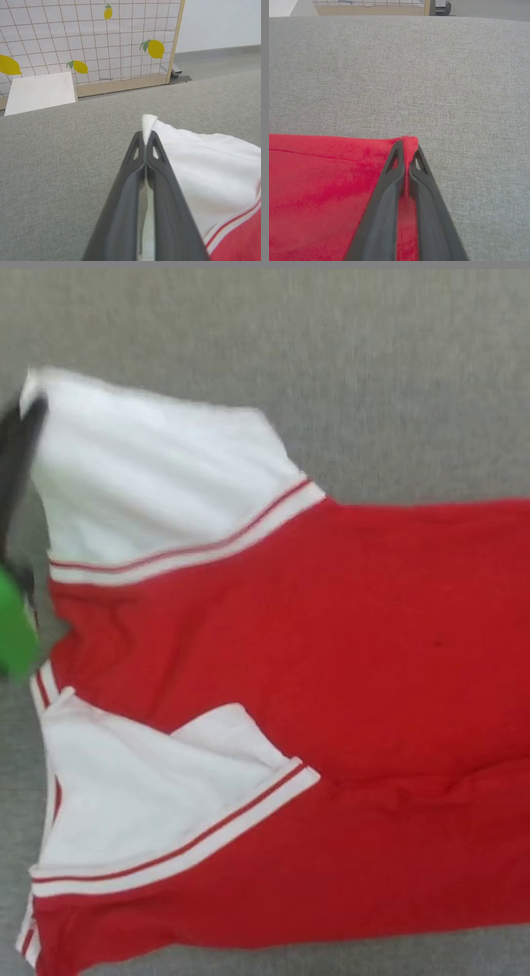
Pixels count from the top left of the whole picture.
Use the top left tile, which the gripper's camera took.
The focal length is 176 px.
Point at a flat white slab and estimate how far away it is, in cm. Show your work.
Position in the image: (40, 93)
Endpoints: (8, 97), (73, 85)
Size in the image = √((73 - 8)² + (97 - 85)²) = 66 px
True size ≈ 22.4 cm
Distance from the camera = focal length · true size / size in the image = 176 · 22.4 / 66 = 59.7 cm
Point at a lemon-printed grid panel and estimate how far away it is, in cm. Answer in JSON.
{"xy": [35, 40], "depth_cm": 58.8}
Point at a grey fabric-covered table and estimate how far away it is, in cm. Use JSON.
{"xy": [17, 174], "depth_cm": 19.1}
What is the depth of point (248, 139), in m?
0.24
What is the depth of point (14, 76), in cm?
65.0
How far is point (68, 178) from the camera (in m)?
0.19
